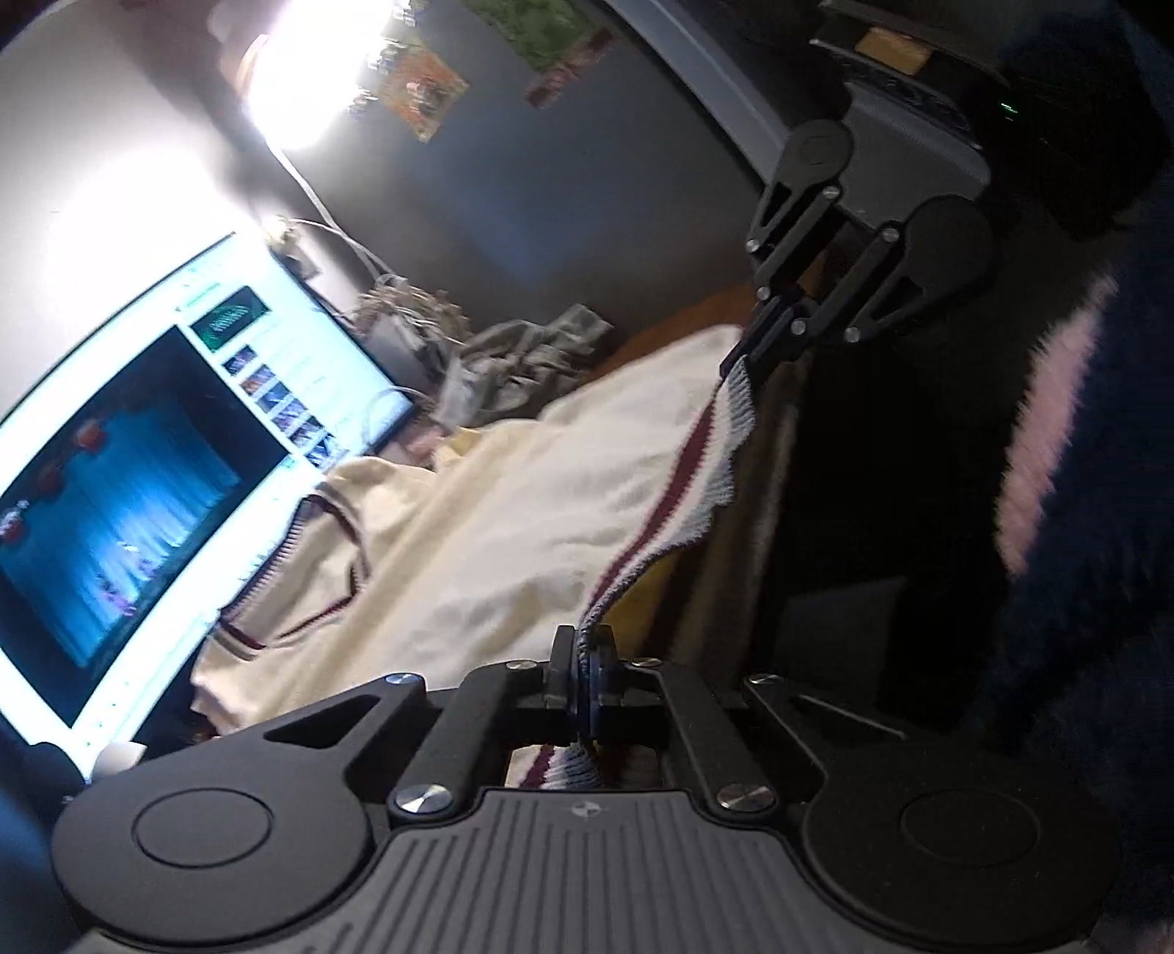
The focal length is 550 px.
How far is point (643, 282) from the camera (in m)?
0.545
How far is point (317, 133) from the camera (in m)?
0.535
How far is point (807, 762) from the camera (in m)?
0.068
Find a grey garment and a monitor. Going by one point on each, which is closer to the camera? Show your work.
Grey garment: pixel (511, 369), depth ≈ 55.2 cm
Monitor: pixel (156, 465), depth ≈ 43.1 cm
Comparison: 43.1 < 55.2
Closer: monitor
